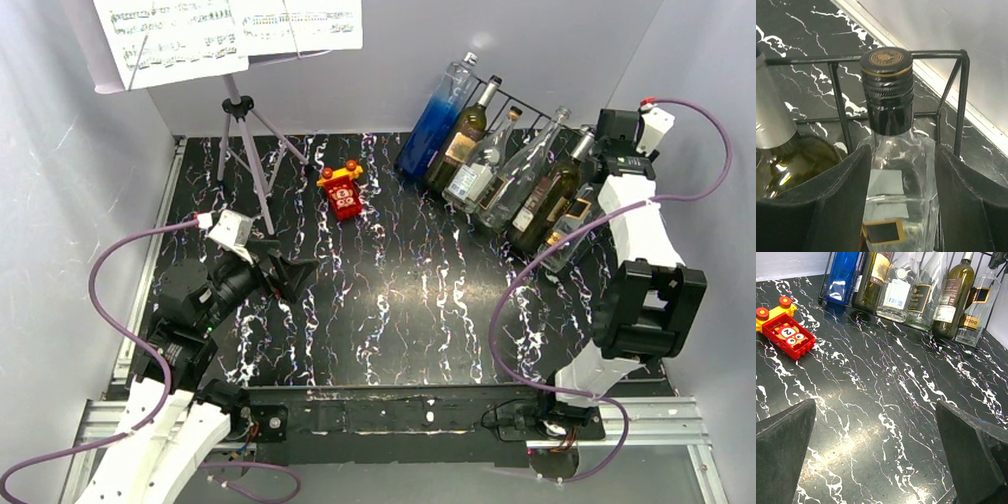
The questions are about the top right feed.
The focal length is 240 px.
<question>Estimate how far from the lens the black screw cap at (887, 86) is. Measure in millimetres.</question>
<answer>124</answer>
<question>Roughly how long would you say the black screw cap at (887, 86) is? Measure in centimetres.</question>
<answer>5.1</answer>
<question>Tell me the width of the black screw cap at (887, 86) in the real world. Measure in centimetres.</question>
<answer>2.7</answer>
